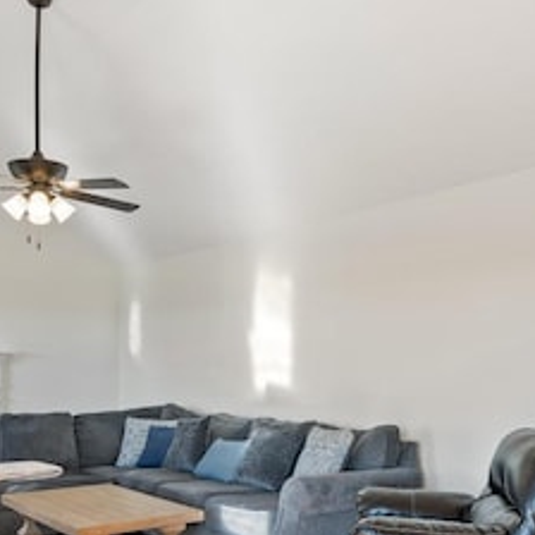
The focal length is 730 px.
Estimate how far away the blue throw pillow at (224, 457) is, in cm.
530.1
